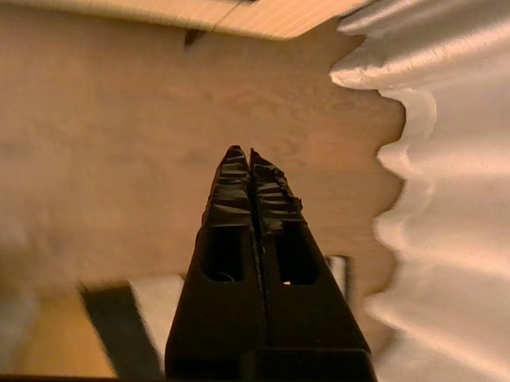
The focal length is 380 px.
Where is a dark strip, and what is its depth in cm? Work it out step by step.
Location: (108, 303)
Edges: (102, 342), (143, 326)
Apparent span = sqrt((143 - 102)^2 + (342 - 326)^2) = 44 px
Actual span: about 7.3 cm
Depth = focal length * actual span / apparent span = 380 * 7.3 / 44 = 63.0 cm
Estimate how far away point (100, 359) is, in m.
0.65
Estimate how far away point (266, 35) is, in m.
0.68
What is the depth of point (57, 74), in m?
0.64
